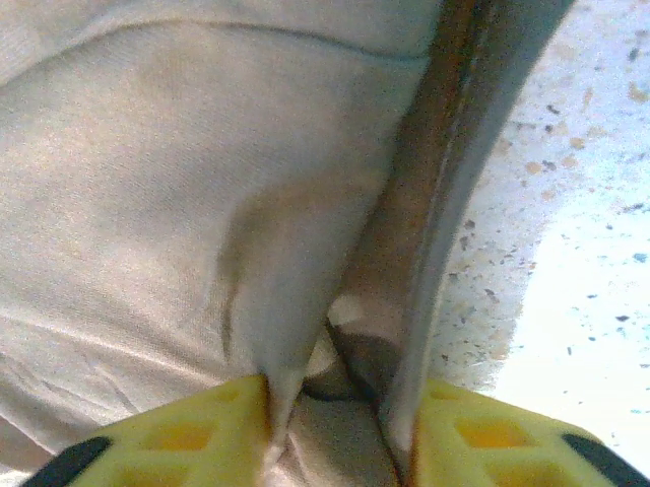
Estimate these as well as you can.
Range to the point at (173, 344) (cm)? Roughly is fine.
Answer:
10 cm
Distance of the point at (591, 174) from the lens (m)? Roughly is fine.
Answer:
0.06 m
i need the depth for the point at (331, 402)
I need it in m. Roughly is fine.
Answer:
0.09 m
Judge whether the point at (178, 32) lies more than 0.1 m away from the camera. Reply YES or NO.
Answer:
NO
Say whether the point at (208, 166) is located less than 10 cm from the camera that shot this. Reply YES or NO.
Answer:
YES
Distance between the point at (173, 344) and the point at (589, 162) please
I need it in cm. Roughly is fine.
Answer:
10 cm
